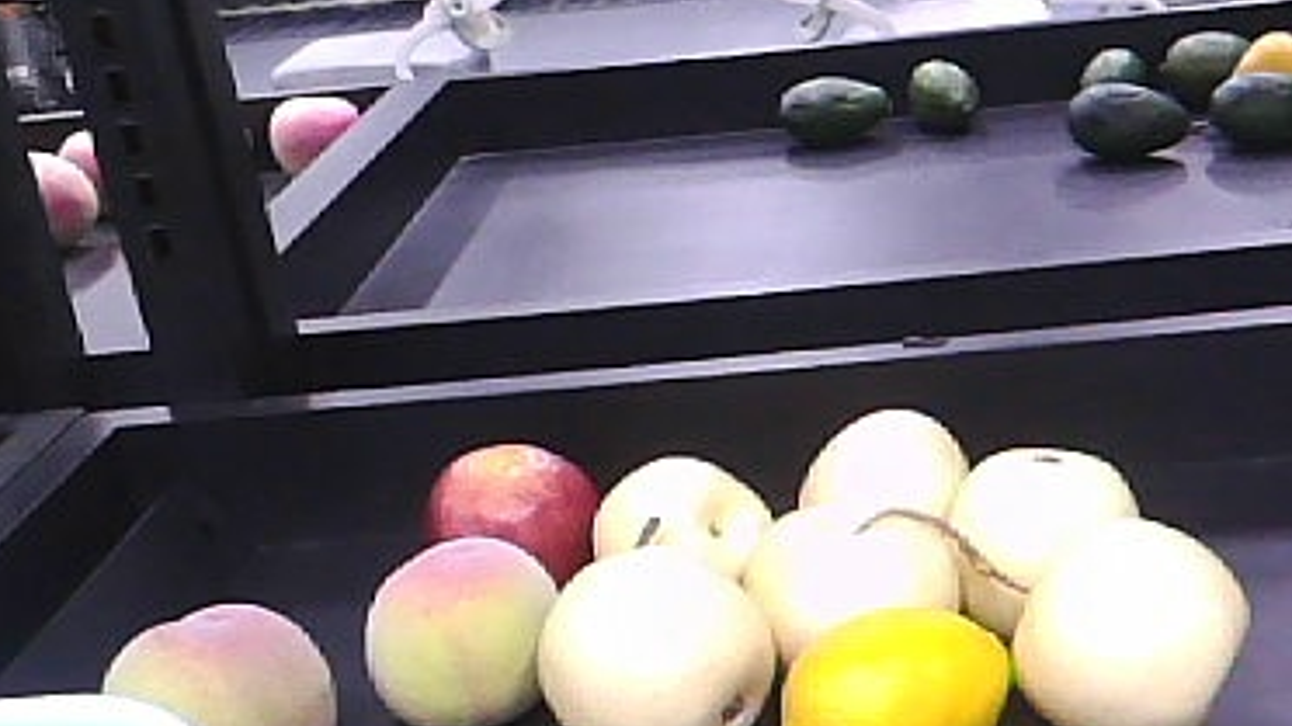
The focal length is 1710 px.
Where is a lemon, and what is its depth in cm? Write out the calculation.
Location: (894, 703)
Edge pixels: (783, 703), (1001, 703)
Apparent span = 1001 − 783 = 218 px
Physical span ≈ 7.8 cm
Distance = focal length × physical span / apparent span = 1710 × 7.8 / 218 = 61.2 cm
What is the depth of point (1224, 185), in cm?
129.4
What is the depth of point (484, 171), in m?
1.549
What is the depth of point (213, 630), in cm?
63.8
